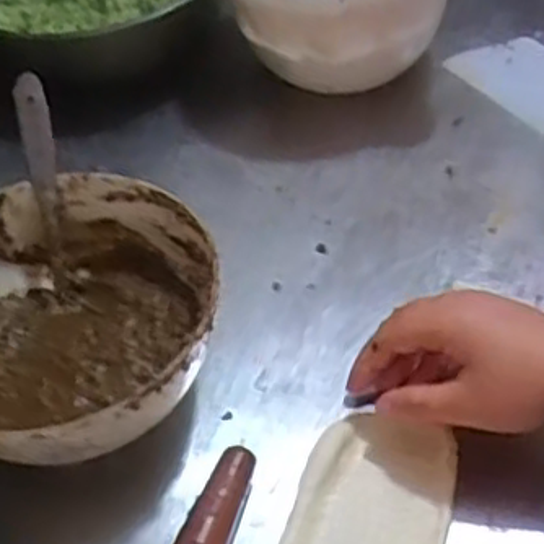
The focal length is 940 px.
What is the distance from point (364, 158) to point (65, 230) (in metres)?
0.218

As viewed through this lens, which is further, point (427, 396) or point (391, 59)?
point (391, 59)

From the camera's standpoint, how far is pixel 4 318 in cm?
56.5

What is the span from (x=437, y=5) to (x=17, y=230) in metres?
0.316

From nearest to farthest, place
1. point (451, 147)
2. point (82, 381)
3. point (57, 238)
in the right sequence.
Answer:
point (82, 381)
point (57, 238)
point (451, 147)

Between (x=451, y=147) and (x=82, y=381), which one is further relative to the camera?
(x=451, y=147)

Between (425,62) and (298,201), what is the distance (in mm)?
169

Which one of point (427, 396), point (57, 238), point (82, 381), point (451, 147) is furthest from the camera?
point (451, 147)

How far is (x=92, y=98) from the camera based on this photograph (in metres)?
0.744

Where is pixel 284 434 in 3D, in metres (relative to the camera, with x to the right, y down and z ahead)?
(0.007, 0.091, 0.529)

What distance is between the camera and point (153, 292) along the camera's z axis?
0.561 metres

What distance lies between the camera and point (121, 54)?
75.8 centimetres

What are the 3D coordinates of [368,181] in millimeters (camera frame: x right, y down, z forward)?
(68, -63, 652)

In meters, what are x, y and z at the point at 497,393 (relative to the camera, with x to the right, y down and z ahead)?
(0.110, 0.059, 0.450)

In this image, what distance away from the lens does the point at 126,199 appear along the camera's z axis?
561 mm

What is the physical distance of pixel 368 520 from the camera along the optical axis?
1.585ft

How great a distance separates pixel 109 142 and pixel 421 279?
0.274m

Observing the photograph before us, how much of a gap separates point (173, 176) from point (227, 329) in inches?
5.92

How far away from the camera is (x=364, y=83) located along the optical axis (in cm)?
69.8

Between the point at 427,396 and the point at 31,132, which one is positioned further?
the point at 31,132

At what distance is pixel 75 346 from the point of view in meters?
0.536

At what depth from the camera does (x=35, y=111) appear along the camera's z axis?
563 mm

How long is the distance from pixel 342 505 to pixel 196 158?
1.000 feet
